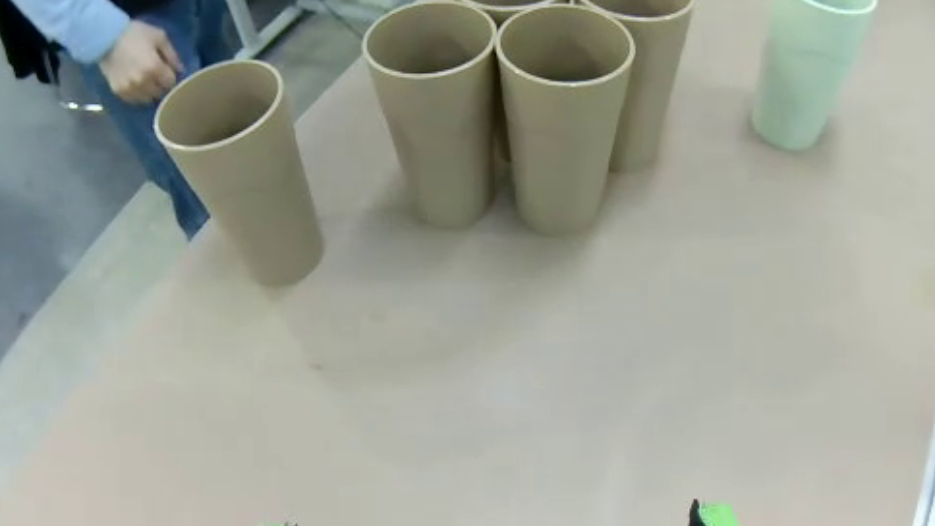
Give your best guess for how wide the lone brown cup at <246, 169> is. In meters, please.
0.075 m.
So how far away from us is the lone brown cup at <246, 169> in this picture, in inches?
16.8 in.
